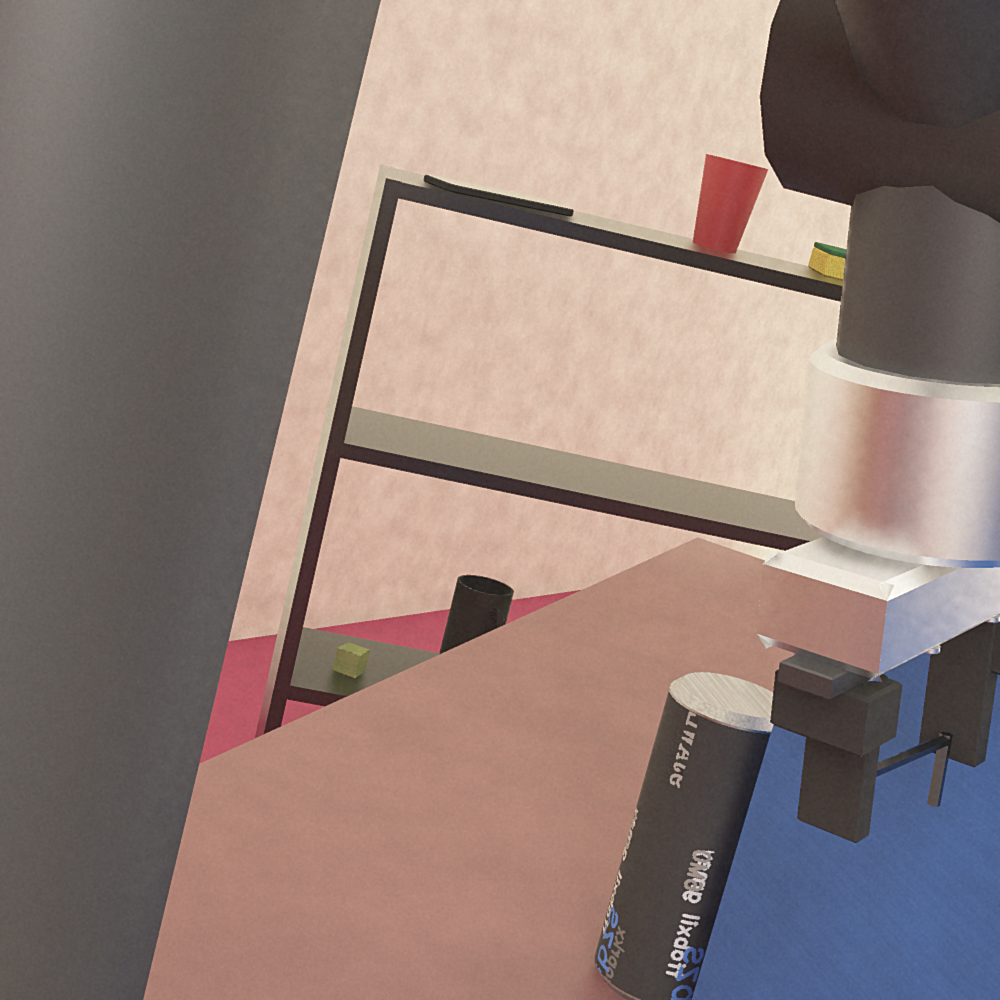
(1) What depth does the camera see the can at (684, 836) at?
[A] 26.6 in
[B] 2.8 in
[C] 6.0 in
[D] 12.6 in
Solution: A
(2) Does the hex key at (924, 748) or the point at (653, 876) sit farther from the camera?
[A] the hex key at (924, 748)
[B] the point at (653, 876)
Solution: B
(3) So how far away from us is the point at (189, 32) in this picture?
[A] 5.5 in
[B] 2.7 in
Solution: A
